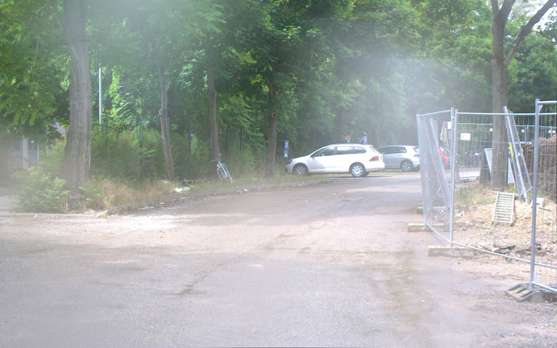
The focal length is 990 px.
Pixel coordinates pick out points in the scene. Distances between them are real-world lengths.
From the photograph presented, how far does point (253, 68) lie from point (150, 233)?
18.4 m

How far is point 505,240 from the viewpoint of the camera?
15392mm

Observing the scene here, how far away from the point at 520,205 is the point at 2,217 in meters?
10.3

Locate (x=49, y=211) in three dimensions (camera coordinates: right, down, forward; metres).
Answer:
(-4.59, 0.83, 20.14)

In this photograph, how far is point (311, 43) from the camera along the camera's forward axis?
35220mm

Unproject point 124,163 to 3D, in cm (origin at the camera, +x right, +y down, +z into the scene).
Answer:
(-369, -18, 2418)

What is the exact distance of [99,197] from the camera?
67.6ft

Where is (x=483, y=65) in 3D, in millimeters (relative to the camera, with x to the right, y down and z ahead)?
(14345, -7223, 69003)

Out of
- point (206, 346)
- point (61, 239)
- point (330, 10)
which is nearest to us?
point (206, 346)

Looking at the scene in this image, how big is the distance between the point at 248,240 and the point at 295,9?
21477mm

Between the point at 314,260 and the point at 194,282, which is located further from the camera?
the point at 314,260

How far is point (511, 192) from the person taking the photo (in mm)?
20835

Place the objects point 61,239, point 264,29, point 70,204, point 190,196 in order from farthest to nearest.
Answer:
point 264,29 → point 190,196 → point 70,204 → point 61,239

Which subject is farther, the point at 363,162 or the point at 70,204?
the point at 363,162

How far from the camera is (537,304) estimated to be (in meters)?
9.78

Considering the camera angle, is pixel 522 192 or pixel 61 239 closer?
pixel 61 239

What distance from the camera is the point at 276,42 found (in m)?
30.9

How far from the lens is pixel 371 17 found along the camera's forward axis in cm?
3407

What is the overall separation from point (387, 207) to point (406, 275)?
10.7m

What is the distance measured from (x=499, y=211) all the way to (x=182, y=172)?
1039 cm

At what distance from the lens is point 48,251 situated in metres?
14.4

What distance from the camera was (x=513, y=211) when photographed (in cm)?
1889

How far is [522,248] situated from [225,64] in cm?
1697
